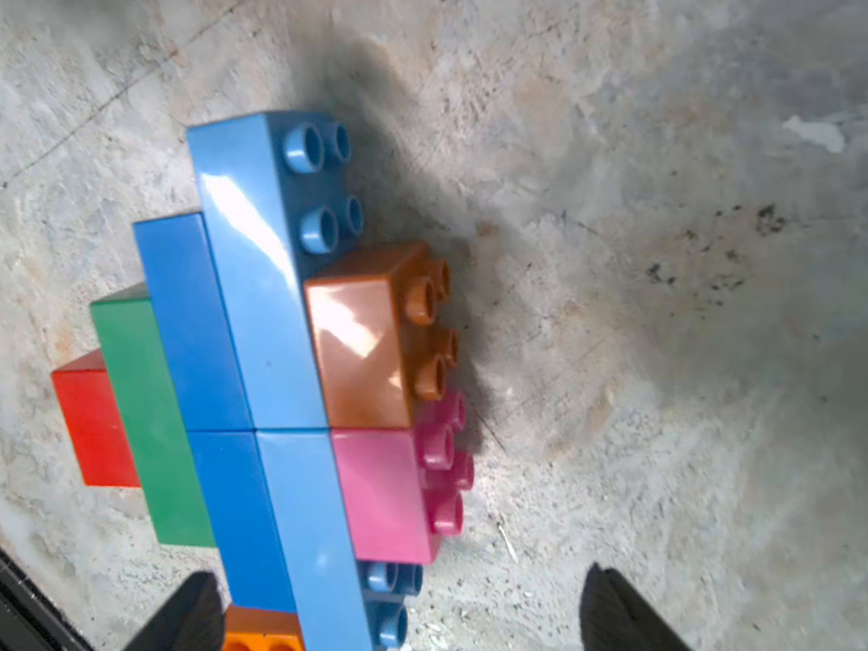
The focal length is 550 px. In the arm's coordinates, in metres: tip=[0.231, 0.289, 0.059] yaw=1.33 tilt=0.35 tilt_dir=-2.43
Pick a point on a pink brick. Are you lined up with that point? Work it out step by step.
Pink brick: at (405, 473)
Spot straight below the gripper: (421, 512)
Offset right in the image ~ -0.003 m
Offset up in the image ~ 0.009 m
Image right, in the arm's axes = (cos(yaw), sin(yaw)) = (cos(1.33), sin(1.33)) = (0.238, 0.971)
Image up, in the arm's axes = (-sin(yaw), cos(yaw)) = (-0.971, 0.238)
Move = offset right * image right + offset up * image up = -0.003 * (0.238, 0.971) + 0.009 * (-0.971, 0.238) = (-0.009, -0.001) m
New position = tip + move = (0.231, 0.289) + (-0.009, -0.001) = (0.222, 0.288) m
Length of the move = sqrt((-0.009)**2 + (-0.001)**2) = 0.009 m
Lined up (within 0.02 m)? 0.009 < 0.02, so yes
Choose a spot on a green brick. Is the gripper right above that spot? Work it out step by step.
Green brick: at (125, 314)
Spot straight below the gripper: (421, 512)
Offset right in the image ~ -0.072 m
Offset up in the image ~ 0.036 m
Image right, in the arm's axes = (cos(yaw), sin(yaw)) = (cos(1.33), sin(1.33)) = (0.238, 0.971)
Image up, in the arm's axes = (-sin(yaw), cos(yaw)) = (-0.971, 0.238)
Move = offset right * image right + offset up * image up = -0.072 * (0.238, 0.971) + 0.036 * (-0.971, 0.238) = (-0.052, -0.061) m
New position = tip + move = (0.231, 0.289) + (-0.052, -0.061) = (0.179, 0.228) m
Length of the move = sqrt((-0.052)**2 + (-0.061)**2) = 0.080 m
Lined up (within 0.02 m)? 0.080 >= 0.02, so no
